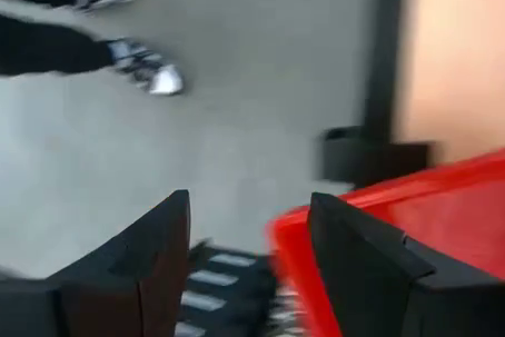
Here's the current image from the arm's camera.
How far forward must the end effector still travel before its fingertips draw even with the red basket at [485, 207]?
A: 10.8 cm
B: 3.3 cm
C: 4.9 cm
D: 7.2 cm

C: 4.9 cm

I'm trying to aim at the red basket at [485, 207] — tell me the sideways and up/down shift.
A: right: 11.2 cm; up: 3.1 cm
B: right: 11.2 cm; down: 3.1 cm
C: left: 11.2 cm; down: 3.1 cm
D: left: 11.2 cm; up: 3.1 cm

B: right: 11.2 cm; down: 3.1 cm

